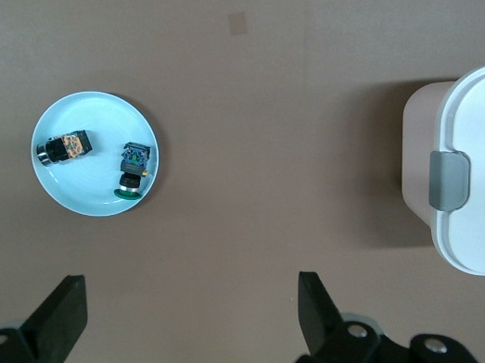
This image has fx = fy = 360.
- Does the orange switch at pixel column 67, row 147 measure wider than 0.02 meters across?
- yep
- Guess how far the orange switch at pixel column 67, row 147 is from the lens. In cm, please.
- 50.4 centimeters
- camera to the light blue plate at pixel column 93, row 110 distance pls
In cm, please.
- 52.1 centimeters
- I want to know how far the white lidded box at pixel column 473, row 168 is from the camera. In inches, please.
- 14.7 inches
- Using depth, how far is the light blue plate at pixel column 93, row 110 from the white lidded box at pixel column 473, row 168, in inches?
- 18.9 inches
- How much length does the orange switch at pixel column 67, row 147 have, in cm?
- 7.2 centimeters
